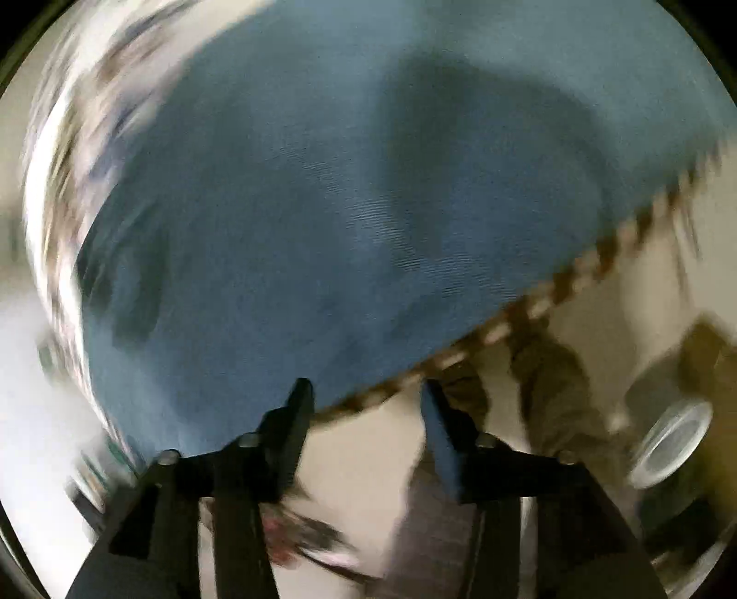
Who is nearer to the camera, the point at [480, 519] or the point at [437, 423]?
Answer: The point at [480, 519].
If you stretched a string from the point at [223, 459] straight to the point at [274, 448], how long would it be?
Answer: Approximately 15 millimetres.
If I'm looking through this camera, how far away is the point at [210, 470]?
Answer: Approximately 62 millimetres.
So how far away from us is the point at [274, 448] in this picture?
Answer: Approximately 71 millimetres.
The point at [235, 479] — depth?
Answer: Approximately 55 millimetres.
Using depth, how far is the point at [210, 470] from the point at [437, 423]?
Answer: Approximately 71 millimetres.
